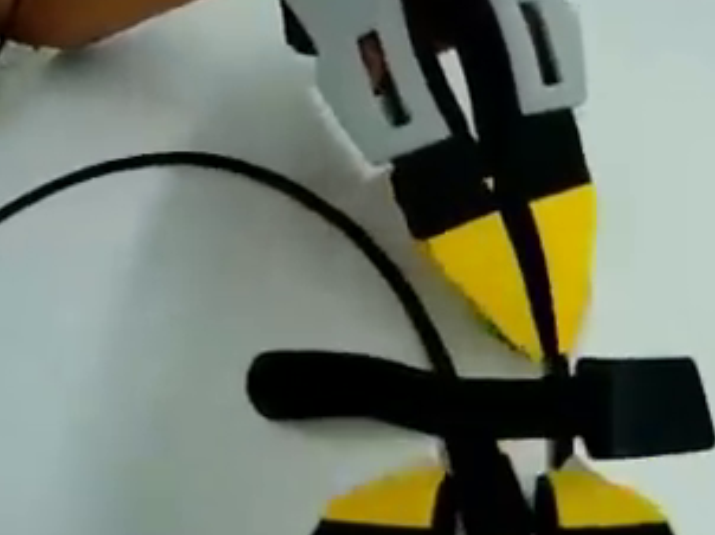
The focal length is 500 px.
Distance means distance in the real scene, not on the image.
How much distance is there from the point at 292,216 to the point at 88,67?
0.238 metres

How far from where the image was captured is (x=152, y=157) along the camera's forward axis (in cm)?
22.5

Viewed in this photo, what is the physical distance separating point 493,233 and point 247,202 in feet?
0.369

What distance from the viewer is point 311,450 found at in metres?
0.138

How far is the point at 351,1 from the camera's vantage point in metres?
0.113

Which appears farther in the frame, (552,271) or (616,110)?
(616,110)

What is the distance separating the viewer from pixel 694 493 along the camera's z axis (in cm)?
11.3

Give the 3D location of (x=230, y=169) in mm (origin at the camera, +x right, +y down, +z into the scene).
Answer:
(-59, -42, 218)

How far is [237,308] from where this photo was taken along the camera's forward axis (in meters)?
0.171

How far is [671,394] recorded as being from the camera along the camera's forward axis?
13.3 centimetres

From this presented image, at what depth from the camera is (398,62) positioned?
0.389ft

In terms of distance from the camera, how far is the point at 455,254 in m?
0.134

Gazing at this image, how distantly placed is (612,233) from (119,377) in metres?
0.194

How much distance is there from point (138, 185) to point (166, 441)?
12.4 cm

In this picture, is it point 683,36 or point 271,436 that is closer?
point 271,436

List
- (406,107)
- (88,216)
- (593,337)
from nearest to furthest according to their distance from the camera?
(406,107), (593,337), (88,216)

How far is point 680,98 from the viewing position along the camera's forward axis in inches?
9.80

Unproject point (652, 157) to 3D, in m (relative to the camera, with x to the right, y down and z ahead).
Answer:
(0.144, -0.054, 0.211)

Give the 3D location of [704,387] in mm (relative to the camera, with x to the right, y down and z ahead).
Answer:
(111, 43, 132)

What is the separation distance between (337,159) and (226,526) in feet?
0.507

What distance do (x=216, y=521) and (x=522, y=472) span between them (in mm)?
88

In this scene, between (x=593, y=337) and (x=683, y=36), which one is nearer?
(x=593, y=337)

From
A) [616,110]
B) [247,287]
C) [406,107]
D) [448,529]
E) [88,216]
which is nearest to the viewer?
[448,529]
